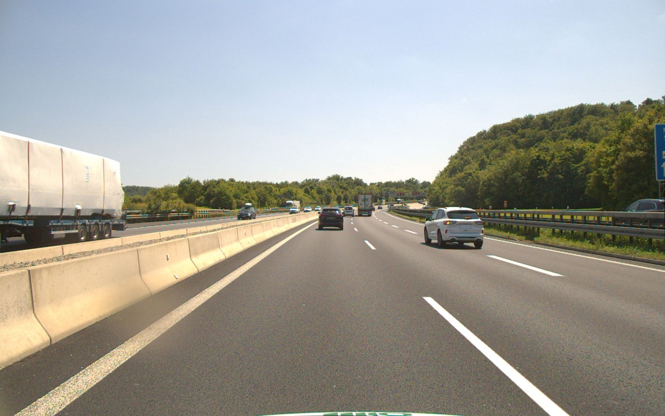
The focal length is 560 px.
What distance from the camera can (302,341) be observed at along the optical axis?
21.0 ft

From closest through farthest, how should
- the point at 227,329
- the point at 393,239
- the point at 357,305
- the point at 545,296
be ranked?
the point at 227,329
the point at 357,305
the point at 545,296
the point at 393,239

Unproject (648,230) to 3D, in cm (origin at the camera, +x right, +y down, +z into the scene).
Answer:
(1100, 88, 1980)

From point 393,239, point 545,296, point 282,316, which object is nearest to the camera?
point 282,316

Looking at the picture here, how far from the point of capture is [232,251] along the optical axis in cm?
1772

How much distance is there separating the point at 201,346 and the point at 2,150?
16479 mm

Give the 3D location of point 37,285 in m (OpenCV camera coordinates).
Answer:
(-3.33, 0.86, 6.20)

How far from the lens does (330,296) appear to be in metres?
9.65

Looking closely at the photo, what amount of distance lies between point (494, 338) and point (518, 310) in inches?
79.9

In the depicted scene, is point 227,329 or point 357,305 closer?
point 227,329

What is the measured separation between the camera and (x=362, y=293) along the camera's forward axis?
10.0m

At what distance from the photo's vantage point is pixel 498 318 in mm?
8027

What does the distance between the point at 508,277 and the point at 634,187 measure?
55153 millimetres

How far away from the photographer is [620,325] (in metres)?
7.55

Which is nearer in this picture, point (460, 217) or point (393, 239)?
point (460, 217)

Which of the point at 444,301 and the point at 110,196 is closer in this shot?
the point at 444,301

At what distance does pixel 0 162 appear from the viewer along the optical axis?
18.9m

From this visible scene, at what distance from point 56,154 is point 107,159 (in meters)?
5.24

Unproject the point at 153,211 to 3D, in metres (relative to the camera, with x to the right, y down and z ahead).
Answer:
(-18.76, 0.70, 57.02)

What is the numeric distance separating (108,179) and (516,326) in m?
24.8

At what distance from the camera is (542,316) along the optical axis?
817cm

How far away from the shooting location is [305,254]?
59.9 ft

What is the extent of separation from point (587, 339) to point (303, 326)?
3.49 metres
